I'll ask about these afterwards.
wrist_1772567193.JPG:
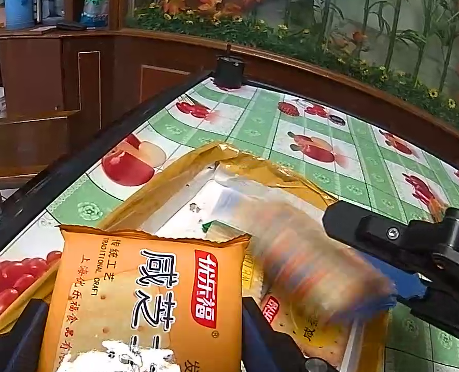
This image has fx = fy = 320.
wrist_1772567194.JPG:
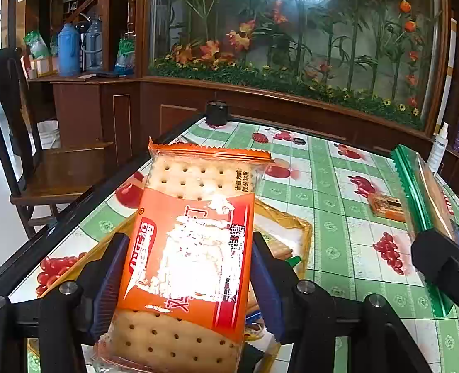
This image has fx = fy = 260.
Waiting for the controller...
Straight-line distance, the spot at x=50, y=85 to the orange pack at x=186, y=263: 210.0 cm.
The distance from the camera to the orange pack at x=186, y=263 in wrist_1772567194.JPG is 10.0 cm.
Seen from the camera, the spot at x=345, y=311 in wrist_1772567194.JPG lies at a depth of 7.1 cm.
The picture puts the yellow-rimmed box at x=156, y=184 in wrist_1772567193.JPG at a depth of 22.8 cm.
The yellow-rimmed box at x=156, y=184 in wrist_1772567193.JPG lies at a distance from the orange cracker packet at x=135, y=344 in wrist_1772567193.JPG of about 15.0 cm.
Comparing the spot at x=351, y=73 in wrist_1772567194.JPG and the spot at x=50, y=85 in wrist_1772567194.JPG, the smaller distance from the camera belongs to the spot at x=351, y=73 in wrist_1772567194.JPG.
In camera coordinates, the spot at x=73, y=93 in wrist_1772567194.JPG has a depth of 127.7 cm.
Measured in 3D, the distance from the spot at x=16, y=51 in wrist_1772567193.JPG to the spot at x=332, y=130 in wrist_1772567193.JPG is 143.2 cm.
